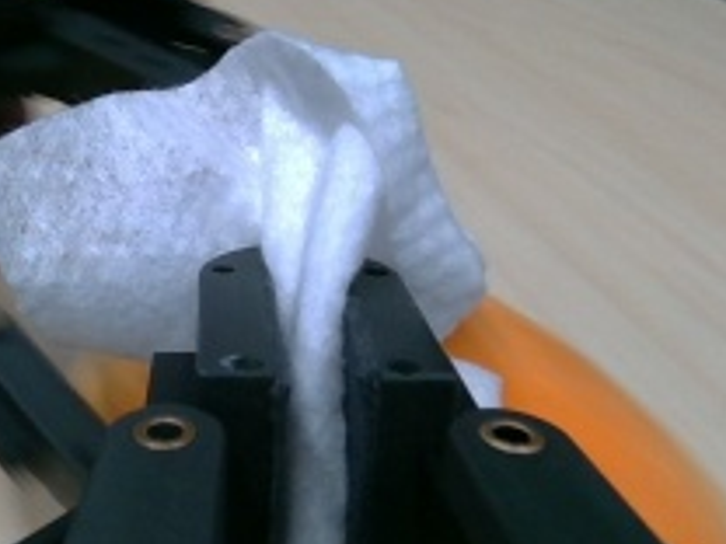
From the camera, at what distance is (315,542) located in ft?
0.265

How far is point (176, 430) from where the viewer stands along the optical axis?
6.7 cm

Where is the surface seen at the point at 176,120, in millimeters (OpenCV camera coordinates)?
(-29, -24, 117)

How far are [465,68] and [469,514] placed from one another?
40.4 centimetres

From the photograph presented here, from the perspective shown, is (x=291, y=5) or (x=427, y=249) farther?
(x=291, y=5)

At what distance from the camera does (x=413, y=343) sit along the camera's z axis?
0.081 meters

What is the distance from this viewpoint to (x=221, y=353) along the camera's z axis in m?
0.074

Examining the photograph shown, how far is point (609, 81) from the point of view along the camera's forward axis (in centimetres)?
45.0

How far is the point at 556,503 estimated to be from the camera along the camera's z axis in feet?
0.204

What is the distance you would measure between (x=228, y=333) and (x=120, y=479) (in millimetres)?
22

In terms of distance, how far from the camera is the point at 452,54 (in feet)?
1.483

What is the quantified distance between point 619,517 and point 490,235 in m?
0.283

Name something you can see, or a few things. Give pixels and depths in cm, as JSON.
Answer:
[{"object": "white wipe", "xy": [211, 210], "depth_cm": 11.1}]

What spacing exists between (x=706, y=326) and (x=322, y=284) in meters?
0.264

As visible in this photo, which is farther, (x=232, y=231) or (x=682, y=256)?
(x=682, y=256)

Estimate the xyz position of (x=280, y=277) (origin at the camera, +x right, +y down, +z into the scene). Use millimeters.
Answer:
(-10, 1, 94)

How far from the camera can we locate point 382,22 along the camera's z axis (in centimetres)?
47.1

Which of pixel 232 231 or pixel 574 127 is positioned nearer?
pixel 232 231
